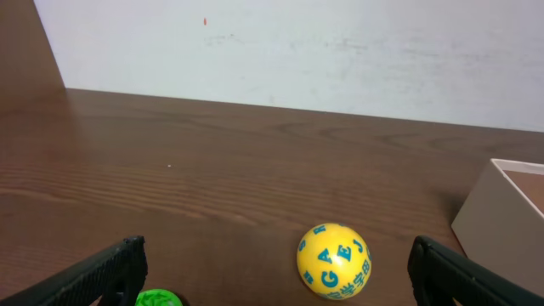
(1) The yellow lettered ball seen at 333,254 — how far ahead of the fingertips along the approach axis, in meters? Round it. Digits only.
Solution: 0.09
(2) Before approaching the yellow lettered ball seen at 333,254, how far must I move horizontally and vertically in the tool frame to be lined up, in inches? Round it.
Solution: right 2, then down 4
